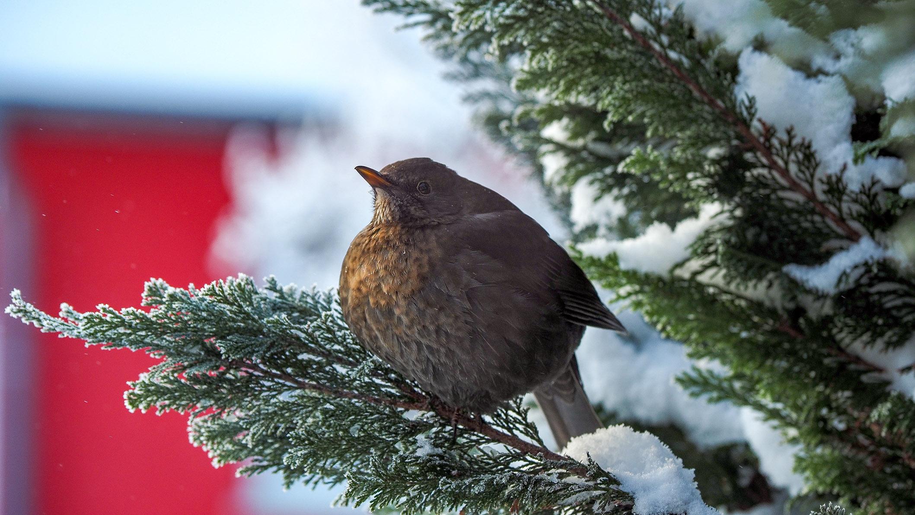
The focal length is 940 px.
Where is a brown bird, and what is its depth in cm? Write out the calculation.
Pixel: (468, 295)
Edges: (356, 169), (600, 424)
Size in the image = √((600 - 356)² + (424 - 169)²) = 353 px
True size ≈ 19.0 cm
Distance from the camera = focal length × true size / size in the image = 940 × 19.0 / 353 = 50.6 cm
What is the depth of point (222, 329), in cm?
47.4
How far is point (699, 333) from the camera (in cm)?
58.4
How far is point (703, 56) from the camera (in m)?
0.568
